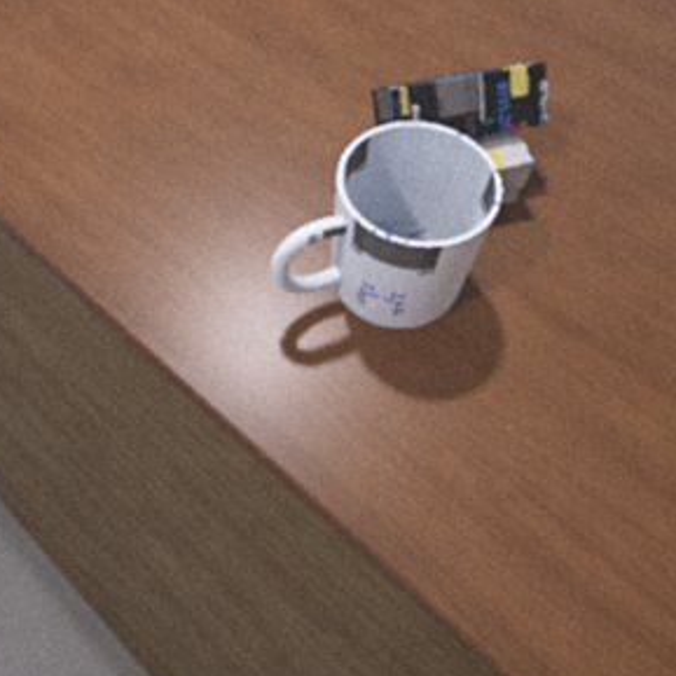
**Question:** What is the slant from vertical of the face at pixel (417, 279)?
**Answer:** 0 degrees.

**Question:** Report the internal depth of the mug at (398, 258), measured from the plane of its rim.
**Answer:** 8.5 centimetres.

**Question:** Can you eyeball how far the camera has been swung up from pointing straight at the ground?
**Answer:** 27 degrees.

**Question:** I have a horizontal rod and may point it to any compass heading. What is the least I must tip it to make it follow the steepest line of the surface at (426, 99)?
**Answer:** 49 degrees.

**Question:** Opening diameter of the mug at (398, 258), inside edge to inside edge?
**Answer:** 8.1 centimetres.

